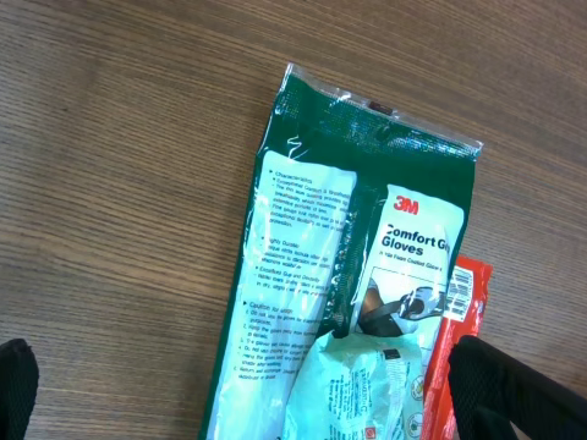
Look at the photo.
(1) Does the red packet appear on the left or right relative to the tool tip?
(A) left
(B) right
Solution: (B) right
(2) Is the red packet still farther away than 20cm along the line the tool tip is pointing?
(A) Yes
(B) No
Solution: (B) No
